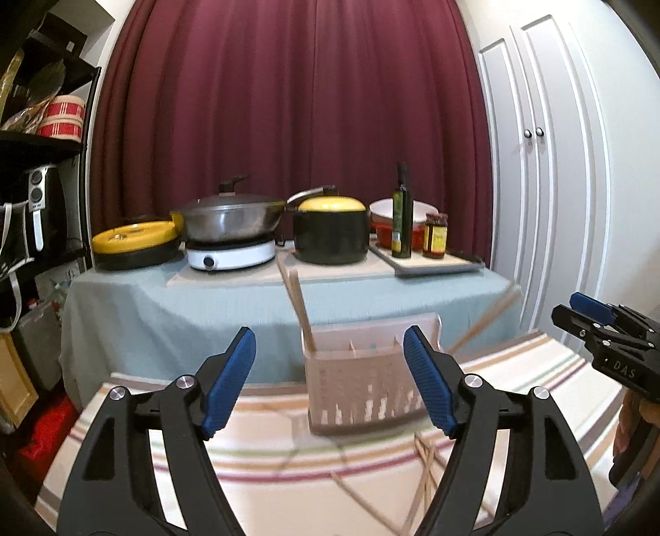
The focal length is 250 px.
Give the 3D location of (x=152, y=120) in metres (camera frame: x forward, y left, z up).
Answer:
(0.739, 0.747, 0.618)

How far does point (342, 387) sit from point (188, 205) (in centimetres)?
52.9

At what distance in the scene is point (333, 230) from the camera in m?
0.637

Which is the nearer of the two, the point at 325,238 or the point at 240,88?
the point at 325,238

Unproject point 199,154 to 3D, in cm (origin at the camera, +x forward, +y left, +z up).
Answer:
(84.8, 52.1, 44.8)

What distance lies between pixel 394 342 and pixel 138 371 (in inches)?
23.35

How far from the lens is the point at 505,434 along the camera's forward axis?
0.242 metres

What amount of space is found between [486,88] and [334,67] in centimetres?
75.3

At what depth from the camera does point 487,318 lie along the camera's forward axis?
10.13 inches

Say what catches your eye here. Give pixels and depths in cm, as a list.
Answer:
- olive oil bottle (401, 214): 65.3 cm
- white hotplate (231, 255): 56.5 cm
- striped tablecloth (268, 453): 25.9 cm
- yellow-lidded flat pan (134, 243): 49.2 cm
- beige perforated utensil caddy (363, 389): 27.4 cm
- tray (433, 264): 63.1 cm

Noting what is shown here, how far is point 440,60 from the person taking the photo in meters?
0.783

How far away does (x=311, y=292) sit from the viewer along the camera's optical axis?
558mm

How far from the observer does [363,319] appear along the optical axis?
518 millimetres

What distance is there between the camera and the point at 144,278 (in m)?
0.493

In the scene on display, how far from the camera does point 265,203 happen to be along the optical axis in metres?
0.573

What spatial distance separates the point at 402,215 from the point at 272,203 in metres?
0.340

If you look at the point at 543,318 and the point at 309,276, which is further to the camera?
the point at 543,318

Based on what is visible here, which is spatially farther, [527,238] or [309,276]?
[527,238]
